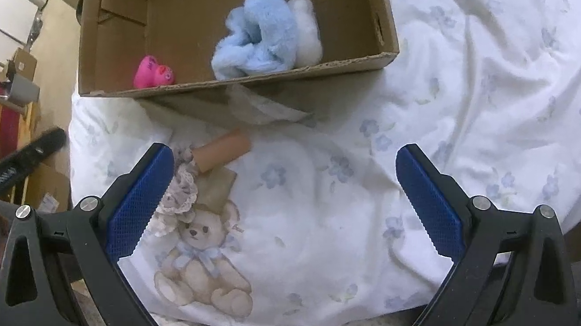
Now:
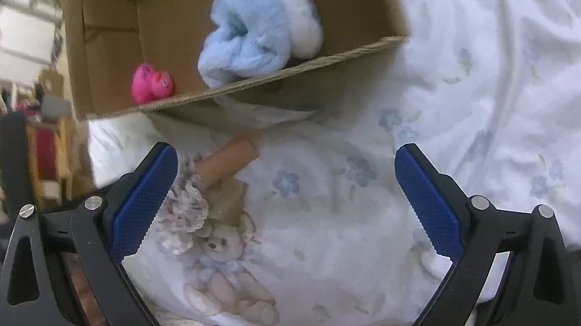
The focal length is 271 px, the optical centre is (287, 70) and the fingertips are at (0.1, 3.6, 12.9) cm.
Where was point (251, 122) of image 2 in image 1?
[249, 117]
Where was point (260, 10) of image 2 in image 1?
[278, 24]
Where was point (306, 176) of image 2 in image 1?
[292, 170]
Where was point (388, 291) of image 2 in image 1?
[360, 280]
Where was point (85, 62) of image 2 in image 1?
[95, 42]
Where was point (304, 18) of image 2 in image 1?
[311, 36]
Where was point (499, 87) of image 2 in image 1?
[460, 110]
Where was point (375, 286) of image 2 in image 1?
[348, 274]
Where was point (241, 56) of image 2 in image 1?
[255, 59]
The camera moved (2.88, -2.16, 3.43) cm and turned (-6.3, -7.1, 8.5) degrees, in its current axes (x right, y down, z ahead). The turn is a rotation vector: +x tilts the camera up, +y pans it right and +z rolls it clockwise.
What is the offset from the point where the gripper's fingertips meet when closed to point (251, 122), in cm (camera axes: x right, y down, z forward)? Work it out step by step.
Same point in image 1: (249, 117)
Lens distortion: small
Without the rotation = (249, 117) rotated by (6.3, 7.1, -8.5) degrees = (288, 89)
Parallax in x = 288 - 251 = 37 px
Pixels from centre = 288 - 287 = 1 px
Depth = (focal length * move right - pixels from centre * move ahead) / parallax = (271 * 2.88 - 1 * 3.43) / 37 = (780.48 - 3.43) / 37 = 777.05 / 37 = 21.0 cm
Right of the camera = (x - centre x) * depth / focal length = (251 - 287) * 21.0 / 271 = -2.8 cm
Down from the camera = (y - centre y) * depth / focal length = (122 - 70) * 21.0 / 271 = 4.0 cm
Offset = (right, down, depth) - fingertips = (-2.8, 4.0, 21.0) - (0.1, 3.6, 12.9) = (-2.9, 0.4, 8.1) cm
Between the fingers? no
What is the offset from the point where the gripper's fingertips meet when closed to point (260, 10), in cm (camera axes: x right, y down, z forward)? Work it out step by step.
Same point in image 1: (278, 24)
Lens distortion: small
Without the rotation = (278, 24) rotated by (6.3, 7.1, -8.5) degrees = (303, -8)
Parallax in x = 303 - 260 = 43 px
Pixels from centre = 303 - 287 = 16 px
Depth = (focal length * move right - pixels from centre * move ahead) / parallax = (271 * 2.88 - 16 * 3.43) / 43 = (780.48 - 54.88) / 43 = 725.6 / 43 = 16.9 cm
Right of the camera = (x - centre x) * depth / focal length = (260 - 287) * 16.9 / 271 = -1.7 cm
Down from the camera = (y - centre y) * depth / focal length = (10 - 70) * 16.9 / 271 = -3.7 cm
Offset = (right, down, depth) - fingertips = (-1.7, -3.7, 16.9) - (0.1, 3.6, 12.9) = (-1.8, -7.3, 4.0) cm
Between the fingers? no
